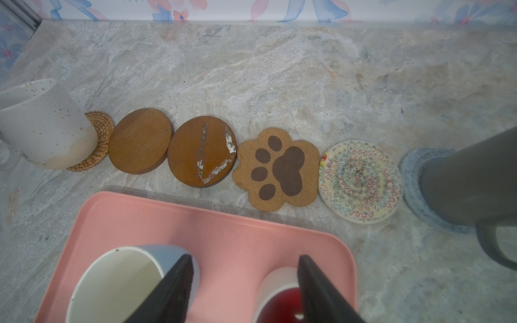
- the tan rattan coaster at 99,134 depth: 320 millimetres
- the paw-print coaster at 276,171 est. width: 119 millimetres
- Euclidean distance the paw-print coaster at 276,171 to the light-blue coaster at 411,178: 177 millimetres
